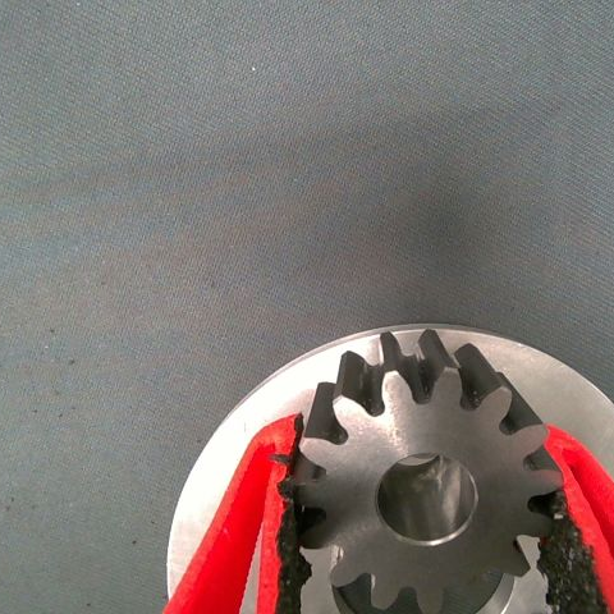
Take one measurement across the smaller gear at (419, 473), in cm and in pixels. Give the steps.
True span ≈ 3.8 cm
Opposite edges: (302, 437), (537, 509)
Apparent span = √((537 - 302)² + (509 - 437)²) = 246 px
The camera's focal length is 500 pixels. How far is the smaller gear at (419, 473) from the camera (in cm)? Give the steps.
Distance = focal length × true span / apparent span = 500 × 3.8 / 246 = 7.7 cm
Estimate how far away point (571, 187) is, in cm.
13.3
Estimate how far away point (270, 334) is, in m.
0.133
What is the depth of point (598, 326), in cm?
14.0
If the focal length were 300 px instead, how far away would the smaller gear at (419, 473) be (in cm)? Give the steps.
Distance = focal length × true span / apparent span = 300 × 3.8 / 246 = 4.6 cm
